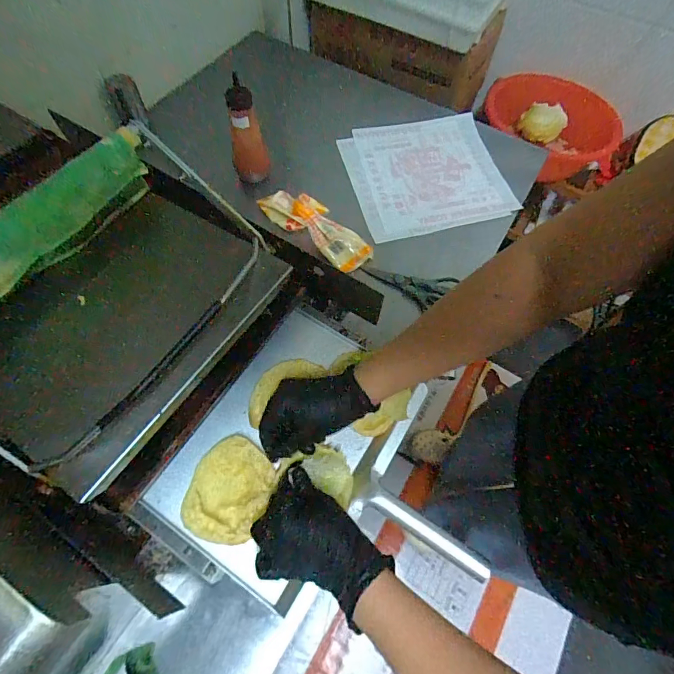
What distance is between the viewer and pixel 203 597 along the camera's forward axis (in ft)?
1.608

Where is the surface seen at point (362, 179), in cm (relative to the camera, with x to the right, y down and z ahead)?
(5.2, -31.5, 77.9)

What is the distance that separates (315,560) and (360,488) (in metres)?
0.099

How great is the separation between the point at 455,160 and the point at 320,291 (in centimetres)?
46.6

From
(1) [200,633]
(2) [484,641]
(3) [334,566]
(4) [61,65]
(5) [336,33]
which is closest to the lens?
(3) [334,566]

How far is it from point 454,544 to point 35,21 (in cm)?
106.5

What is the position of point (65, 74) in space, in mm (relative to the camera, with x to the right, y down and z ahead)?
(-544, -526, 781)

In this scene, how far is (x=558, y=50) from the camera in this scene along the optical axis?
39.41 inches

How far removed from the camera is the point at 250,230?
0.529m

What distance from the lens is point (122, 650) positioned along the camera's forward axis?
46.8 centimetres

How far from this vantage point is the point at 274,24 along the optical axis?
984 mm

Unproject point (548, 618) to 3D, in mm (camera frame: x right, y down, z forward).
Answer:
(489, 647, 956)

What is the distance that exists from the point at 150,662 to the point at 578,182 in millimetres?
1271

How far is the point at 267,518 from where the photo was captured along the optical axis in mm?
425

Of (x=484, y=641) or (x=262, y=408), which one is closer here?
(x=262, y=408)

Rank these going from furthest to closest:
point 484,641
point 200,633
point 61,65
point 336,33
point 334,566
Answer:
point 484,641
point 336,33
point 61,65
point 200,633
point 334,566

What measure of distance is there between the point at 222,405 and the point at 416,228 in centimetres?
46.6

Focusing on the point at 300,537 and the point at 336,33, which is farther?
the point at 336,33

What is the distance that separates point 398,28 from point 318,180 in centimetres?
42.2

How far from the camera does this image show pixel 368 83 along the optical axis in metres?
0.922

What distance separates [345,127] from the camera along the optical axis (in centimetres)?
98.2

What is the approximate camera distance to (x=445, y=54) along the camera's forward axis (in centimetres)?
87.5

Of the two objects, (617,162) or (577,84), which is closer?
(617,162)
